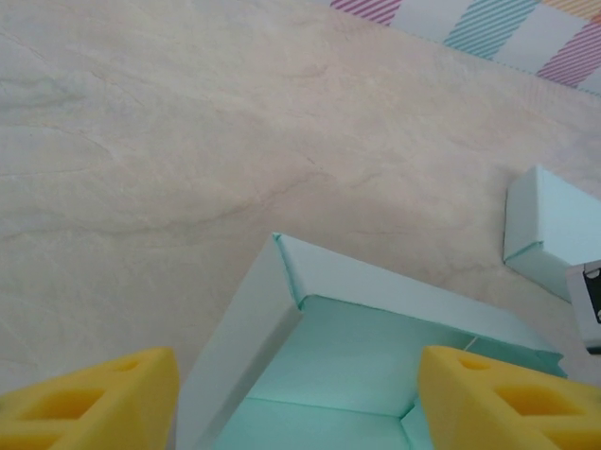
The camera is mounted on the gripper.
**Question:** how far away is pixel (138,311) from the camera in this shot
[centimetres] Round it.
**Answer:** Roughly 22 centimetres

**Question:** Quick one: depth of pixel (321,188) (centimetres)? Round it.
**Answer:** Roughly 32 centimetres

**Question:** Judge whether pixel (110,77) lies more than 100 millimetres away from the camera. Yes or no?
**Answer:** Yes

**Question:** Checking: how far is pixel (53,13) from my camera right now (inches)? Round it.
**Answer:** Roughly 12 inches

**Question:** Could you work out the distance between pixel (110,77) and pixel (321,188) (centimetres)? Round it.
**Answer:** Roughly 20 centimetres

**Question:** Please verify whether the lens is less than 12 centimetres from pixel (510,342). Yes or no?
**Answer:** No

